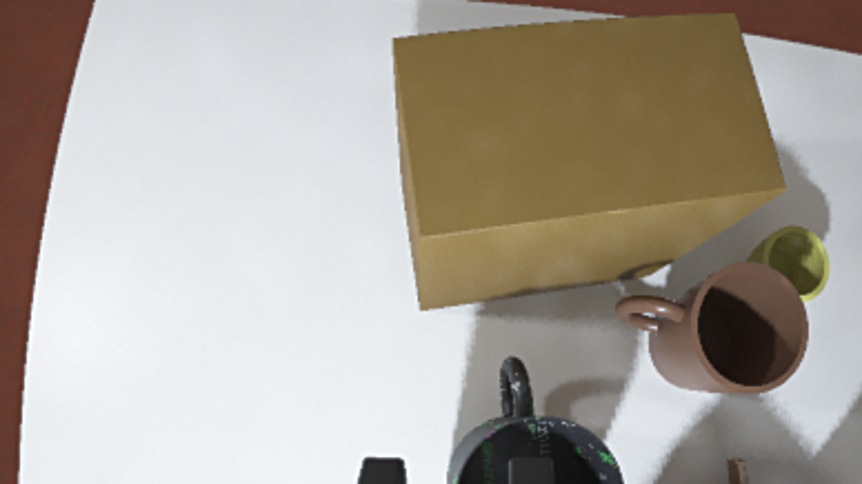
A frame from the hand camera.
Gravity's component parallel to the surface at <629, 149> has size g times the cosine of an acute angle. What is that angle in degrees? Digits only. 90
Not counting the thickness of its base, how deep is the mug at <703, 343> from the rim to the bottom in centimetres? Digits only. 9.0
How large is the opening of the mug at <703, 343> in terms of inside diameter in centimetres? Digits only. 6.5
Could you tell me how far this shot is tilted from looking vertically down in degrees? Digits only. 13
